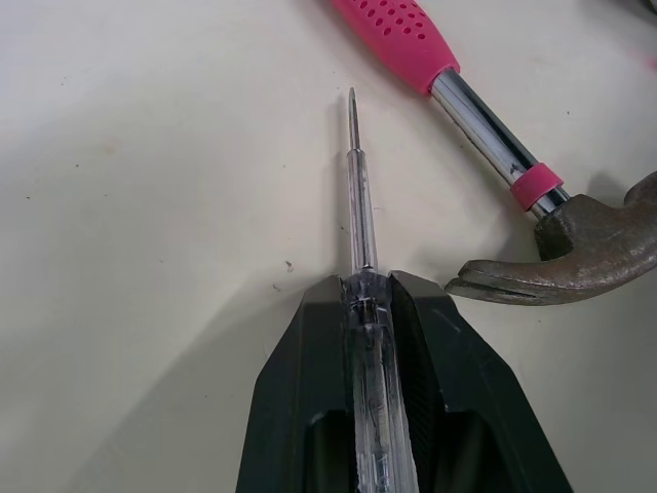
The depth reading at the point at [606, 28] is 14.9 centimetres.
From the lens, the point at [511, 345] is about 10.1 centimetres away.
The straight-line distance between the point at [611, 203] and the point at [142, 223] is 13.1 centimetres.
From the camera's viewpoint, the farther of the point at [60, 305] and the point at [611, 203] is the point at [611, 203].
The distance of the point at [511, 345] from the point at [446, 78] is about 7.6 centimetres.
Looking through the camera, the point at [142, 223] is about 10.5 centimetres away.
